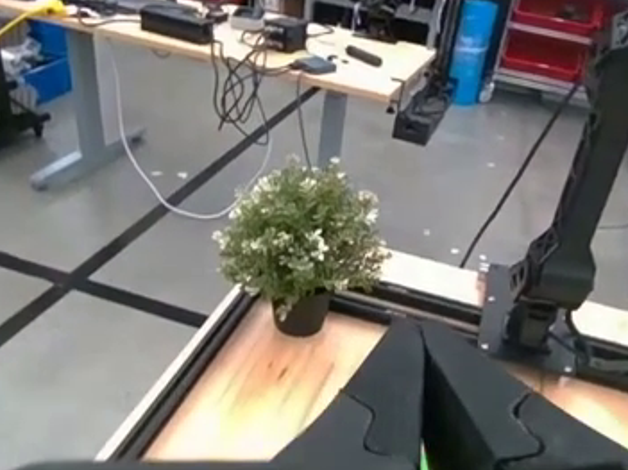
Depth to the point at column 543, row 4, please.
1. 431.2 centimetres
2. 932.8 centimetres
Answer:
1
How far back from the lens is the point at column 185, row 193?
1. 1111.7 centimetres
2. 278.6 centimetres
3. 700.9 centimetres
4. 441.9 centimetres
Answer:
2
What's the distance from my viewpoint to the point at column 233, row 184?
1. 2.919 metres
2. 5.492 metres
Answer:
1
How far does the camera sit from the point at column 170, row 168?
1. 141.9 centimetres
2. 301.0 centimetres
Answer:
2
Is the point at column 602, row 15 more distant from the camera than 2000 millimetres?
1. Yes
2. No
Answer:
1
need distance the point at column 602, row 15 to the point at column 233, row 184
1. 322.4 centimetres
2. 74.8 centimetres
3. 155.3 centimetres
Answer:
1
